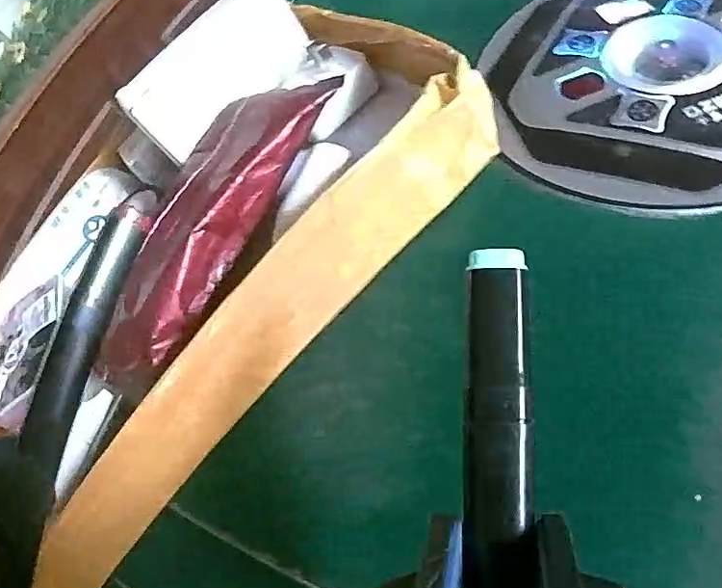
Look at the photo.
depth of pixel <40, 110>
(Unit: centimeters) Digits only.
95.7
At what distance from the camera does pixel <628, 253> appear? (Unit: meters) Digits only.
0.193
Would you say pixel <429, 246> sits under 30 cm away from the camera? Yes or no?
yes
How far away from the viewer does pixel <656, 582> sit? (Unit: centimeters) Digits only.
13.5
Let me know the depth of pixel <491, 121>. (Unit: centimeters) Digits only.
23.4
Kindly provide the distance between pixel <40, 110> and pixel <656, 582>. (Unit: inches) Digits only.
45.6
